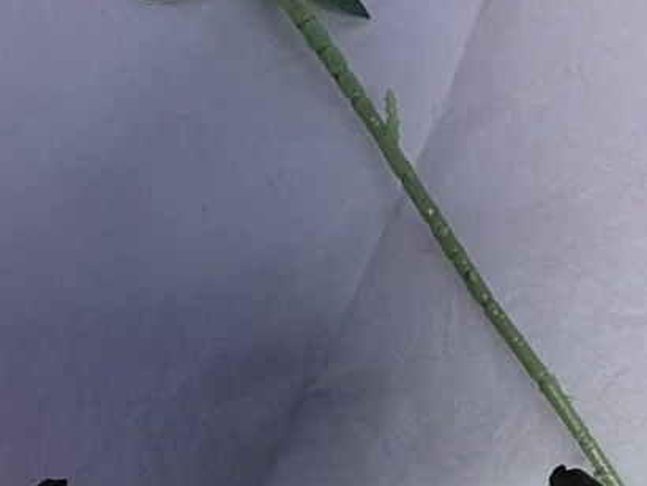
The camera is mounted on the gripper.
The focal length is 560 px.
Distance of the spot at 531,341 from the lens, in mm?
156 mm
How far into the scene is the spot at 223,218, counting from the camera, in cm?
16.4 cm
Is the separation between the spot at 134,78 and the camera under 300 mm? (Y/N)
Y
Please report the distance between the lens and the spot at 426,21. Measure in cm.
17.3 cm
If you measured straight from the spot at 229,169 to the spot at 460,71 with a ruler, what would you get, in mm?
79 mm
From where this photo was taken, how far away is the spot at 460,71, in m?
0.170 m
